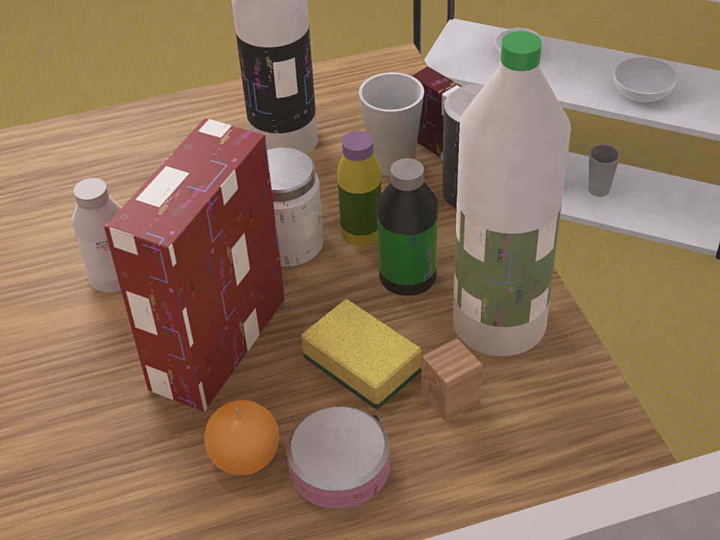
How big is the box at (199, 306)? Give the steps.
Real size ≈ 23.2 cm
Edges: (180, 144), (211, 402)
Size in pixels = sqrt((211 - 180)^2 + (402 - 144)^2) = 260 px
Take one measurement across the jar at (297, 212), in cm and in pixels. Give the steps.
Real size ≈ 11.3 cm
Edges: (290, 148), (304, 261)
Size in pixels = sqrt((304 - 290)^2 + (261 - 148)^2) = 114 px
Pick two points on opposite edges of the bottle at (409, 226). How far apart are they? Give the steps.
Real size ≈ 5.5 cm
Edges: (377, 226), (436, 226)
Size in pixels = 436 - 377 = 59 px
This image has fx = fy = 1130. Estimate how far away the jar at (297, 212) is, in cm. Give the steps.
Depth = focal length * real size / size in pixels = 1130 * 11.3 / 114 = 112.0 cm
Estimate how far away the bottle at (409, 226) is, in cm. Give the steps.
Depth = focal length * real size / size in pixels = 1130 * 5.5 / 59 = 105.3 cm
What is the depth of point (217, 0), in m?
3.173
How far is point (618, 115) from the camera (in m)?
2.249
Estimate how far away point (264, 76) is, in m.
1.160
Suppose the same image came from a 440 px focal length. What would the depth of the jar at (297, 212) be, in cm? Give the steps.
Depth = focal length * real size / size in pixels = 440 * 11.3 / 114 = 43.6 cm
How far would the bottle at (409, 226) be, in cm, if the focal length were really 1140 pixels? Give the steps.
Depth = focal length * real size / size in pixels = 1140 * 5.5 / 59 = 106.3 cm
